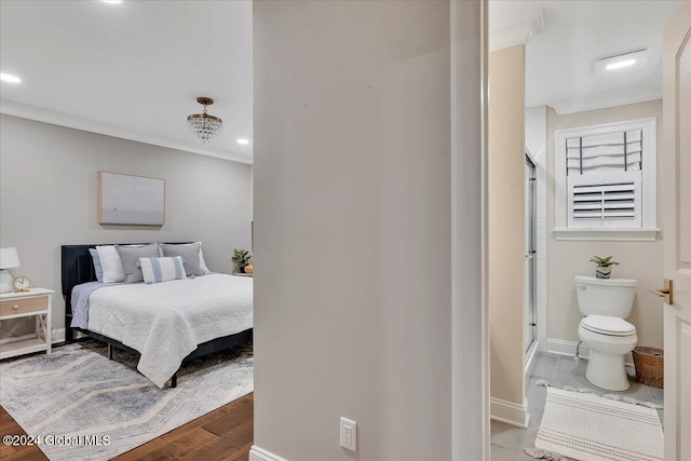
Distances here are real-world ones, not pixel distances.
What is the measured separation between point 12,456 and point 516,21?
3721mm

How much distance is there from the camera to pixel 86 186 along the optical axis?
13.3 feet

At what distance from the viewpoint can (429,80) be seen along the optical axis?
47.4 inches

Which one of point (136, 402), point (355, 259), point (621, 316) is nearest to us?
point (355, 259)

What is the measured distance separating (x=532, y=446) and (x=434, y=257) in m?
1.50

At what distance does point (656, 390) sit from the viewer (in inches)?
103

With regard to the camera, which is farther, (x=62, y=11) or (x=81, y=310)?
(x=81, y=310)

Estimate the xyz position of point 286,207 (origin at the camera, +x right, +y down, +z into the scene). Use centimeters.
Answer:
(-26, -10, 155)

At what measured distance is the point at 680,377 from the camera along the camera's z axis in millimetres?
1337

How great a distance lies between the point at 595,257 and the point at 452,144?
9.45 ft

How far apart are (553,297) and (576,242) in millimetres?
566

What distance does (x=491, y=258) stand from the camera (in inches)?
91.7

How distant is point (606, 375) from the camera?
2.64m

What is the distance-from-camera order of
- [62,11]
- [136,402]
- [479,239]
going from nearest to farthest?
[479,239] < [62,11] < [136,402]

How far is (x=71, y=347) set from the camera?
148 inches

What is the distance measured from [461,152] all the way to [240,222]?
5.20m

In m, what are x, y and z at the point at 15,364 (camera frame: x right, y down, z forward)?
(-3.00, 1.22, 3.21)

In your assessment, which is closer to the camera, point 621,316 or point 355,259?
point 355,259

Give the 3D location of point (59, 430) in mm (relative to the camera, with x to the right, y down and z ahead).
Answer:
(-1731, 1211, 2139)

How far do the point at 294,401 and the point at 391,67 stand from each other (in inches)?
55.6

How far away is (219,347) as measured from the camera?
10.2 ft

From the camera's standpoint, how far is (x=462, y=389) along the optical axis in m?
1.12
